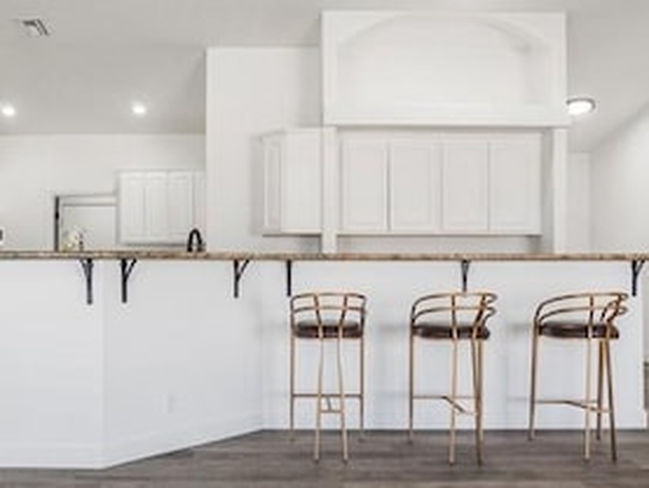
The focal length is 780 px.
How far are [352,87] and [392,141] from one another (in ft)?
2.19

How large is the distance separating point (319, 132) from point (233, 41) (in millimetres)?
1156

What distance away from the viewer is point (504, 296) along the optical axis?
17.0 feet

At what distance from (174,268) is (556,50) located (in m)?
3.98

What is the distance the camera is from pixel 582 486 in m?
3.63

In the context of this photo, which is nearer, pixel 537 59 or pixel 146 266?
pixel 146 266

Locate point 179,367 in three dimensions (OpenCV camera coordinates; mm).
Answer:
(-842, 715, 4415)

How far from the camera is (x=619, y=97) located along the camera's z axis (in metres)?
8.50

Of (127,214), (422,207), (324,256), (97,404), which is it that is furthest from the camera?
(127,214)

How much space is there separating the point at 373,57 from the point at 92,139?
3.68 meters

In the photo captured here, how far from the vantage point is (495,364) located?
5.13 m

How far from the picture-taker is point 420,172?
6.80 m

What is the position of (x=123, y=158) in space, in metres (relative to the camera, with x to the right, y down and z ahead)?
(-2.35, -0.97, 9.08)

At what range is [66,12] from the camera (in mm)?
6410

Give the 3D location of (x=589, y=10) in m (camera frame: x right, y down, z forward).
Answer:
(2.12, -1.85, 6.68)

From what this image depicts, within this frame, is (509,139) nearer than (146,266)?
No

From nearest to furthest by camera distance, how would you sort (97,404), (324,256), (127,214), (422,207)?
(97,404), (324,256), (422,207), (127,214)

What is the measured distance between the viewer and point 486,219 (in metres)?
6.81

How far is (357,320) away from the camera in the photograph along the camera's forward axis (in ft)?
15.8

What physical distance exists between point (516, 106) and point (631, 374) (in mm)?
2515

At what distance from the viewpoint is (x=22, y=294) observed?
154 inches

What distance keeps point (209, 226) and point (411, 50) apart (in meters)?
2.36

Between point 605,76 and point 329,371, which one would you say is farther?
point 605,76
